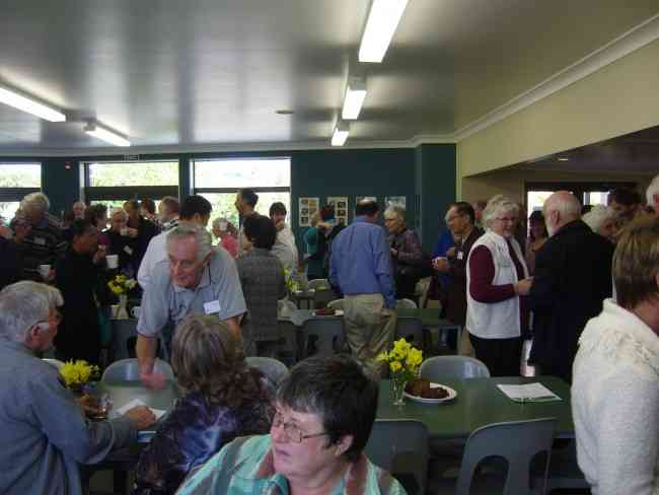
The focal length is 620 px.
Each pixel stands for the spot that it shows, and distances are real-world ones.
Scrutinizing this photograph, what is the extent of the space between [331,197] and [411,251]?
6.62 m

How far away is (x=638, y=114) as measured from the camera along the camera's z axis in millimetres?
4980

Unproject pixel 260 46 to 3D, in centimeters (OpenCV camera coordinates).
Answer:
(-61, -177, 540)

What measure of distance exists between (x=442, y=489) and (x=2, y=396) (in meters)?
1.84

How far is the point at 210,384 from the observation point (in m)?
2.17

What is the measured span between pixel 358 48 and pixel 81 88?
3562 mm

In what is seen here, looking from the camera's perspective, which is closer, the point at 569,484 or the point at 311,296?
the point at 569,484

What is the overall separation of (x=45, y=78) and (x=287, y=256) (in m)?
3.28

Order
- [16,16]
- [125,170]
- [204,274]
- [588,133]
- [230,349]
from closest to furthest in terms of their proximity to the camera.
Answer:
[230,349] < [204,274] < [16,16] < [588,133] < [125,170]

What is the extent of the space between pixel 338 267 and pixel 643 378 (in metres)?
4.09

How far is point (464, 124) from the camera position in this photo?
10.2 meters

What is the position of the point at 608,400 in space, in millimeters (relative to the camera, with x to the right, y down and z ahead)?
(620, 339, 1365)

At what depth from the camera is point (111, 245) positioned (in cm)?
686

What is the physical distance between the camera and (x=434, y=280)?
271 inches

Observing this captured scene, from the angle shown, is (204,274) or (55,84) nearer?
(204,274)

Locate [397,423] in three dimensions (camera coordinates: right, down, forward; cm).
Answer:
(27, 69, 240)

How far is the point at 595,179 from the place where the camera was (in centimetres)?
1245

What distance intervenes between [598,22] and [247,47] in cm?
286

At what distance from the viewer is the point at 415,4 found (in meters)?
4.41

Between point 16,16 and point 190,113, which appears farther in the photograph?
point 190,113

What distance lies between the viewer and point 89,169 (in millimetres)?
13766

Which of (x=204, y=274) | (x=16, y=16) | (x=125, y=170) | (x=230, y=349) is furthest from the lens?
(x=125, y=170)

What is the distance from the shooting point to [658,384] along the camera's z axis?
4.43ft
